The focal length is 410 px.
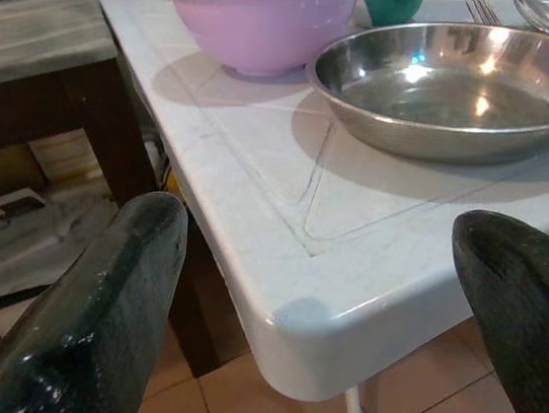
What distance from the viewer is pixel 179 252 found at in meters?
0.100

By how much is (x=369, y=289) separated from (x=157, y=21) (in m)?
0.447

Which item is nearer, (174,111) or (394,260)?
(394,260)

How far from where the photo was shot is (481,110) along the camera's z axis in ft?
0.767

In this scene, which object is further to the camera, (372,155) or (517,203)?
(372,155)

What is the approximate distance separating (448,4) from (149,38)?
1.043 ft

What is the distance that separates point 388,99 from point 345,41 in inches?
1.84

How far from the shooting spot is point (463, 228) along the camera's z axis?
9.5 centimetres

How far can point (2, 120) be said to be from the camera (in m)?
0.434

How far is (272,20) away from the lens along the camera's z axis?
24.8cm

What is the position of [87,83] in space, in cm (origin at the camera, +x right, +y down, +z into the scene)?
(-19.9, -13.1, 44.3)

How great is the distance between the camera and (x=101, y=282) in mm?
65

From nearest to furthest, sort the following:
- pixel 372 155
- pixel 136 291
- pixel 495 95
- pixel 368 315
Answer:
pixel 136 291
pixel 368 315
pixel 372 155
pixel 495 95

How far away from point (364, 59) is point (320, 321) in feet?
0.628

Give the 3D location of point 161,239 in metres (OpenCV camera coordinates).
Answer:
(-0.022, 0.007, 0.084)

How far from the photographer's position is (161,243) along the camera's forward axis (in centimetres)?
8.4

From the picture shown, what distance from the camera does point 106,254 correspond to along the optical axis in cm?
7.1

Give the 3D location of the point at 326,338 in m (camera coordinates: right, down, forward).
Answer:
(0.017, 0.042, 0.134)

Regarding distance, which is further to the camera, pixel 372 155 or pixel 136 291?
pixel 372 155

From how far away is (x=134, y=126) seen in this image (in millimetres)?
497

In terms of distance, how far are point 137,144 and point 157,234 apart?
1.515ft

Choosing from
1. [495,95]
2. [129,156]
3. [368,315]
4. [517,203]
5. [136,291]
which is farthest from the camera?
[129,156]

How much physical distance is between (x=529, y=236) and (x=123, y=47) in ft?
1.403
